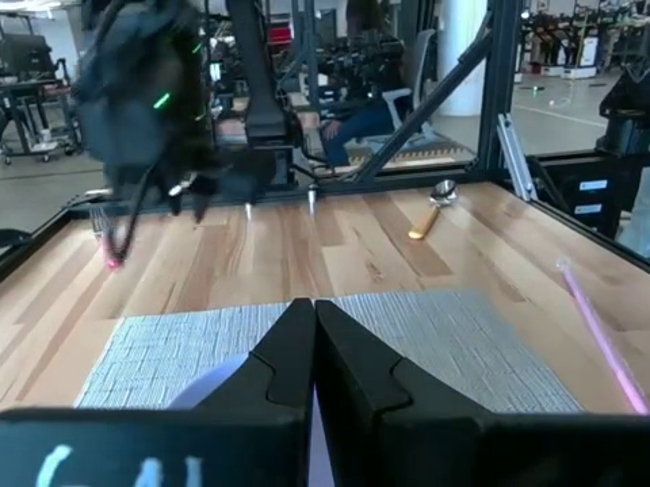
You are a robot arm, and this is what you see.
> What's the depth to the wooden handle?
~0.520 metres.
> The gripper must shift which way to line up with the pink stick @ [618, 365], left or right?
Right.
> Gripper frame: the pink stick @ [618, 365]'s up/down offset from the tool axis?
Down 0.124 metres.
